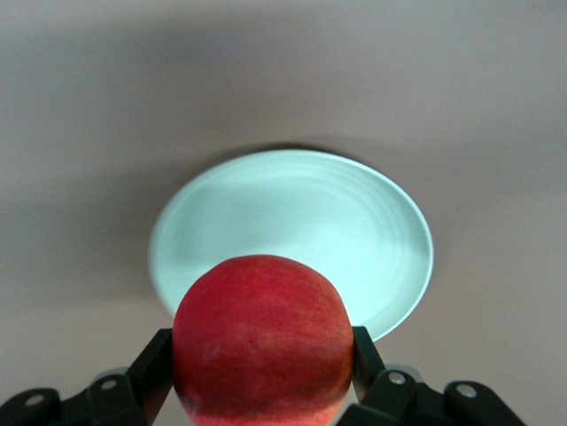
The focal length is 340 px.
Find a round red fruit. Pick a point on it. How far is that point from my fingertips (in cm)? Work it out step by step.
Where the fingertips would meet: pixel (263, 339), depth ≈ 16.4 cm
Round red fruit: pixel (261, 337), depth ≈ 11.8 cm
Forward = object depth - fingertip depth = 11.8 - 16.4 = -4.6 cm
Right of the fingertips ≈ 0.3 cm
Down from the fingertips ≈ -1.7 cm
Straight-line distance = √(forward² + right² + down²) = √((-4.6)² + 0.3² + (-1.7)²) = 4.9 cm
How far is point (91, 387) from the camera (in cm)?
10.7
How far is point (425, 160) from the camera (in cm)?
25.0
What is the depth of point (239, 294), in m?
0.13
